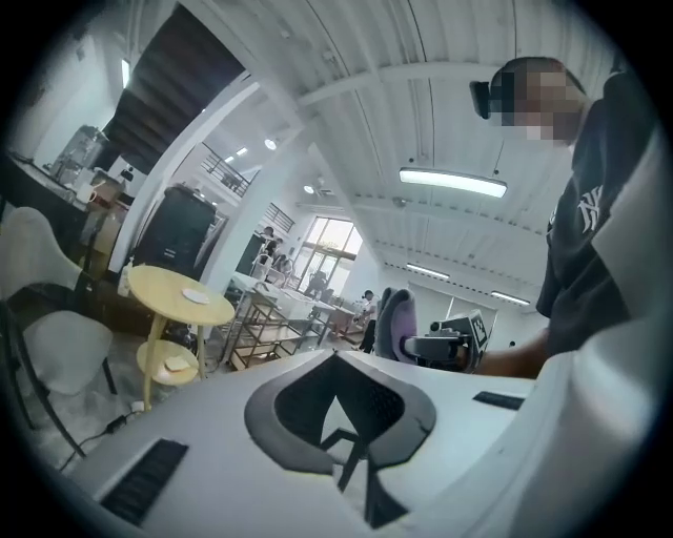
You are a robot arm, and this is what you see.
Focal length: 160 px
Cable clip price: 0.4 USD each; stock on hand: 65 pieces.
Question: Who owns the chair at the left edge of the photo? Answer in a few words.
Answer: Can't tell from the photo.

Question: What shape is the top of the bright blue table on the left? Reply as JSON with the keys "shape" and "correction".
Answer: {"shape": "round", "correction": "The table on the left is yellow, not bright blue."}

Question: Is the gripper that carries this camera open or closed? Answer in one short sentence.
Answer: I can't tell, because the jaws of the camera's gripper can't be clearly made out in the photo.

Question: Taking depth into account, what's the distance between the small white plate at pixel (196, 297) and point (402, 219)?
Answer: 310 cm

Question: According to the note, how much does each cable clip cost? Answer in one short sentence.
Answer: Each cable clip costs 0.4 USD.

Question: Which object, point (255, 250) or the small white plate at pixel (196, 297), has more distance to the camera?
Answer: point (255, 250)

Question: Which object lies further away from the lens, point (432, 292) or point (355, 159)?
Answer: point (432, 292)

